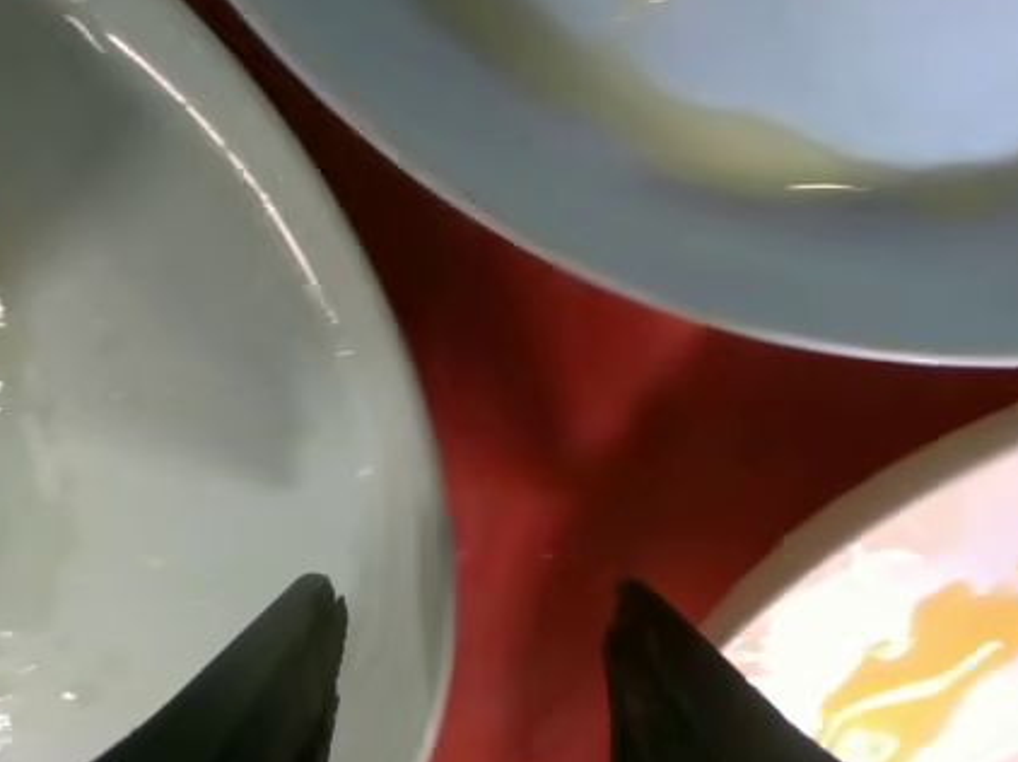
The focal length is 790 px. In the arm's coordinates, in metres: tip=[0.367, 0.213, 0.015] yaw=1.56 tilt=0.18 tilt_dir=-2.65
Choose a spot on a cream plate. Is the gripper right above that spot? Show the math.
Cream plate: at (133, 444)
Going straight down, the gripper lands at: (480, 527)
Offset right in the image ≈ -0.052 m
Offset up in the image ≈ 0.011 m
Image right, in the arm's axes = (cos(yaw), sin(yaw)) = (cos(1.56), sin(1.56)) = (0.011, 1.000)
Image up, in the arm's axes = (-sin(yaw), cos(yaw)) = (-1.000, 0.011)
Move = offset right × image right + offset up × image up = -0.052 × (0.011, 1.000) + 0.011 × (-1.000, 0.011) = (-0.012, -0.052) m
Goal = tip + move = (0.367, 0.213) + (-0.012, -0.052) = (0.355, 0.161) m
Distance to move = √((-0.012)² + (-0.052)²) = 0.053 m
Lined up (within 0.02 m)? 0.053 ≥ 0.02, so no
